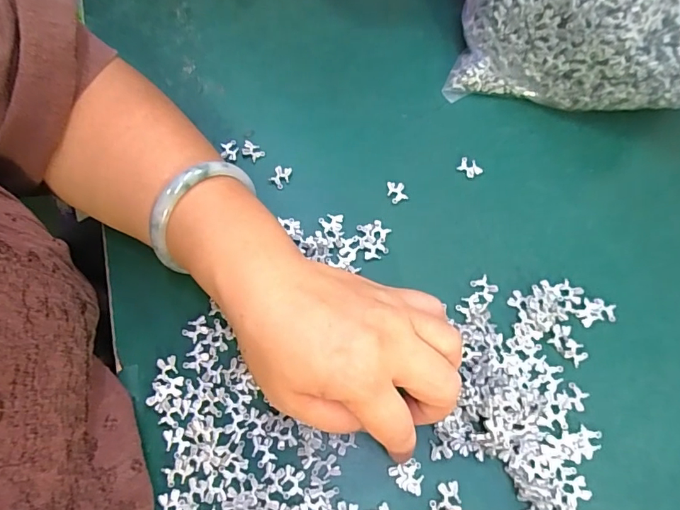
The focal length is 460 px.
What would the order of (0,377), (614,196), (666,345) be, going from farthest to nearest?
(614,196)
(666,345)
(0,377)

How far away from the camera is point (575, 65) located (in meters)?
0.30

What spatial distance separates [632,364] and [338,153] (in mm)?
224

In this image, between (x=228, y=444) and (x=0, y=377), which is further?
(x=228, y=444)

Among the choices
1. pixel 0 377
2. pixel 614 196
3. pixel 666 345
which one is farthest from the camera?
pixel 614 196

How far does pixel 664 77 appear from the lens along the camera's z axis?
290mm

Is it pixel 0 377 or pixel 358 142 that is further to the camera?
pixel 358 142

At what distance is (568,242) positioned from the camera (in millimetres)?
309

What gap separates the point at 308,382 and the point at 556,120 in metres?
0.27

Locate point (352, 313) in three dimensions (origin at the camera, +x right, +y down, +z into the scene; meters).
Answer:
(0.005, 0.027, 0.214)

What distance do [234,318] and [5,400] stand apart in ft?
0.32

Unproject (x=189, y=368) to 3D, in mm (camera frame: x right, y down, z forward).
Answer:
(-89, 67, 262)

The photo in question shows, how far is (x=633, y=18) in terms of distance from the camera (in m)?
0.27

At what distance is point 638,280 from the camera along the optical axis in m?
0.30

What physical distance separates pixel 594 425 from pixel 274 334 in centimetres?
18.9

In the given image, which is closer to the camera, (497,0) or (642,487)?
(642,487)

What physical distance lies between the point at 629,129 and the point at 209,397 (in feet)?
1.12

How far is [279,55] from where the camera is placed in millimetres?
354

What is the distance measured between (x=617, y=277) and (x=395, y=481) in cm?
18.9

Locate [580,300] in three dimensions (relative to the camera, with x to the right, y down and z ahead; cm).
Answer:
(14.5, 2.8, 29.0)

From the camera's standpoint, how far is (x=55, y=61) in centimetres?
22.0

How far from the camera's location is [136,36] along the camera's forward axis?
1.163 ft

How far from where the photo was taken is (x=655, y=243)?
315 millimetres
